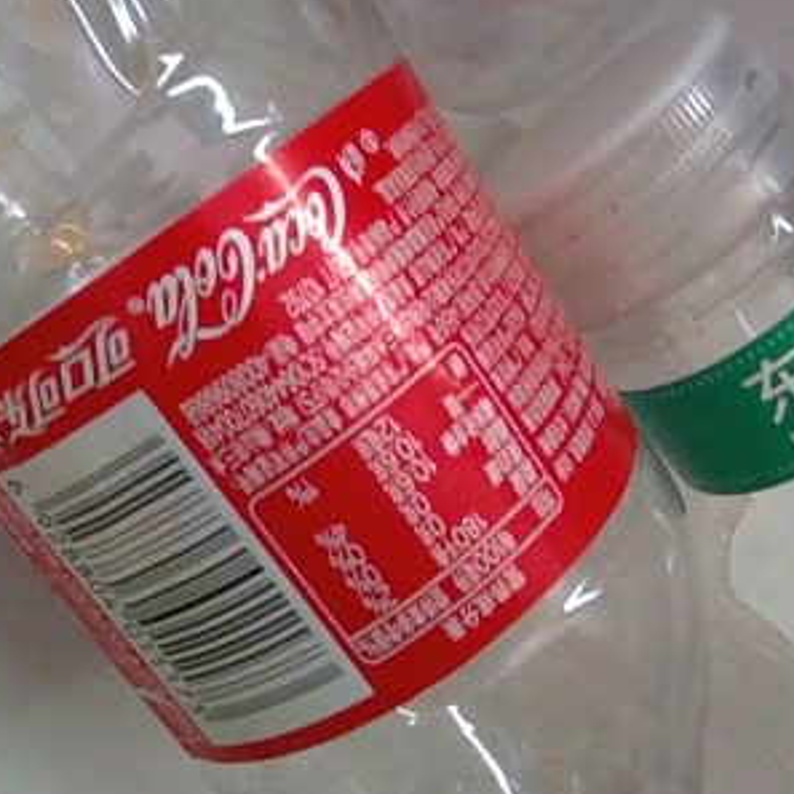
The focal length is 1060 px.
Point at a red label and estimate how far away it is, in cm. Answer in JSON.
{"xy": [316, 439], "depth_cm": 8.7}
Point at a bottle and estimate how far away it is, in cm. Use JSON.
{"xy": [97, 145], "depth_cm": 8.4}
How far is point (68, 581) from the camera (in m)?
0.098
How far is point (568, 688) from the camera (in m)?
0.100
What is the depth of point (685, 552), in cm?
11.4
